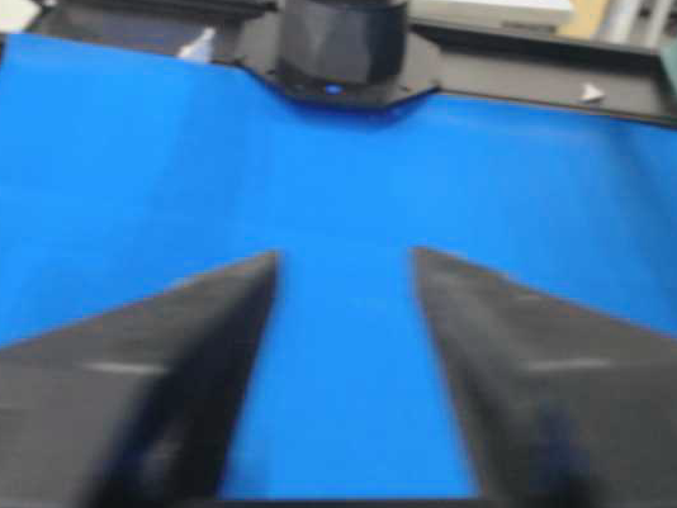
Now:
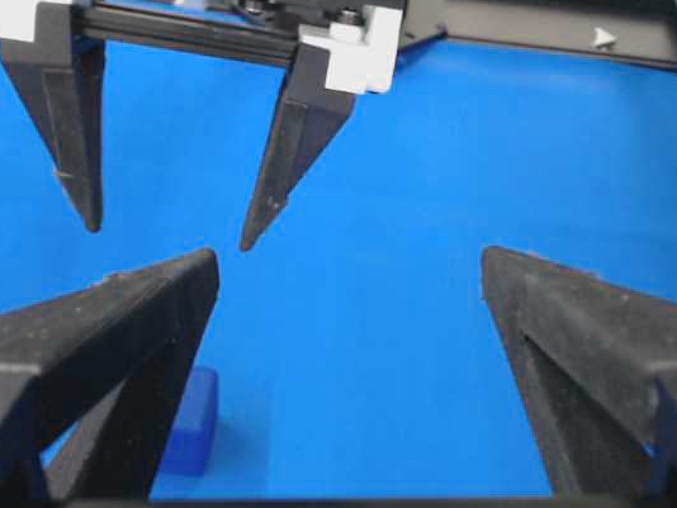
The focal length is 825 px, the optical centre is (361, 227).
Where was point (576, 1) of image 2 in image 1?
[565, 58]
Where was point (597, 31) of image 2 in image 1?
[586, 86]
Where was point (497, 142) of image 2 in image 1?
[489, 192]
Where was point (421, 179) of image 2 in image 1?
[415, 226]
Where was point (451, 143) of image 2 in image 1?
[445, 192]
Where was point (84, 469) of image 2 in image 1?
on the gripper
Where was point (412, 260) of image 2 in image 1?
[406, 304]
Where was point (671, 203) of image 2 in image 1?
[655, 252]
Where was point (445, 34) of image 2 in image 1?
[439, 88]
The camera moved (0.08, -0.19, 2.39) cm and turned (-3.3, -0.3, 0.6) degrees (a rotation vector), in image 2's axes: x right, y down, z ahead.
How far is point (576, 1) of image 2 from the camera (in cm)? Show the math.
Match in image 1: (565, 58)
Lens distortion: small
Without the rotation = (565, 58) rotated by (3.3, 0.3, -0.6) degrees = (570, 5)
Parallax in x = 570 - 576 = -6 px, too small to triangulate
Estimated depth ≈ 86.5 cm
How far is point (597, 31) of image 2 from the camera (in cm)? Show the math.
Match in image 1: (586, 86)
Lens distortion: small
Without the rotation = (586, 86) rotated by (3.3, 0.3, -0.6) degrees = (592, 34)
Parallax in x = 592 - 597 = -5 px, too small to triangulate
Estimated depth ≈ 81.0 cm
